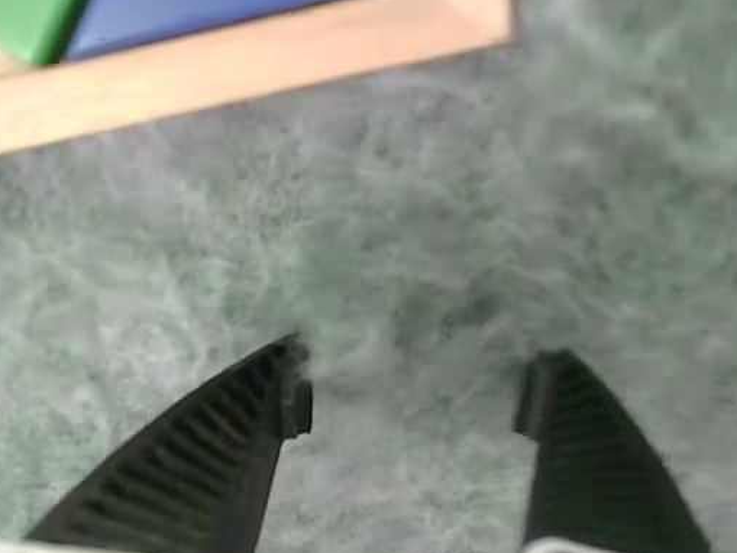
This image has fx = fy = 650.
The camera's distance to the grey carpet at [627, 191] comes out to 4.2 in.
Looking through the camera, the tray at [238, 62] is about 3.5 in away.
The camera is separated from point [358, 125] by 4.0 in.
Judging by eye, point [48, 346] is 4.6 in from the camera.
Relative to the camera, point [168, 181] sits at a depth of 4.2 in.
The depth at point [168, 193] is 4.2 in.
